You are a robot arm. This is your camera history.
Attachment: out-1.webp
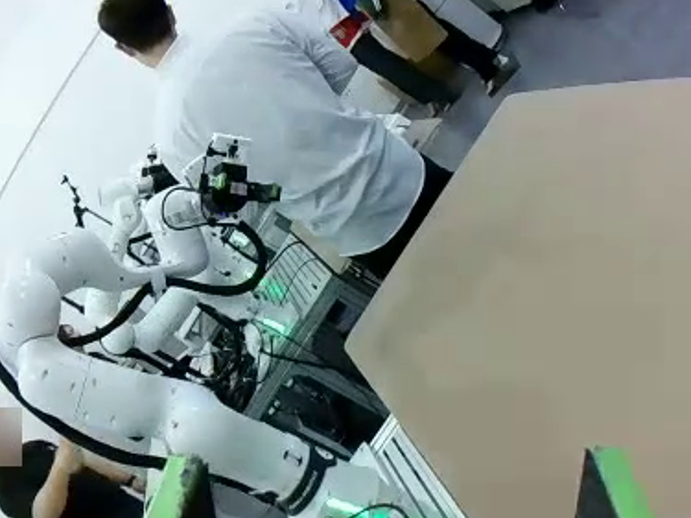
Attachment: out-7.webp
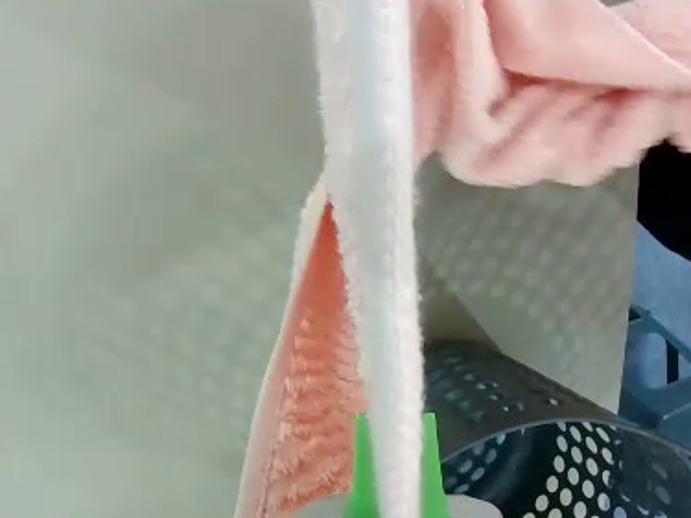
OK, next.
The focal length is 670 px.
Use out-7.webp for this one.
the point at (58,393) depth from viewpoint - 0.47 meters
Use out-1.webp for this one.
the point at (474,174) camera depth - 1.21 meters
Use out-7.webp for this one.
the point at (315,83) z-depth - 0.46 meters
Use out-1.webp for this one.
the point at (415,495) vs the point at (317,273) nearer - the point at (415,495)
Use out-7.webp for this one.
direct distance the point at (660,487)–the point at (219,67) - 0.42 meters
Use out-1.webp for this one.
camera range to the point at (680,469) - 0.48 meters
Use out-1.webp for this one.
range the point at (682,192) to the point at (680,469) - 0.32 meters
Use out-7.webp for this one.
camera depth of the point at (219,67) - 0.44 meters
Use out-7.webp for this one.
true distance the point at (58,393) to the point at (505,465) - 0.38 meters
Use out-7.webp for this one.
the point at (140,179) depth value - 0.45 meters
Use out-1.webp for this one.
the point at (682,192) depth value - 0.67 meters
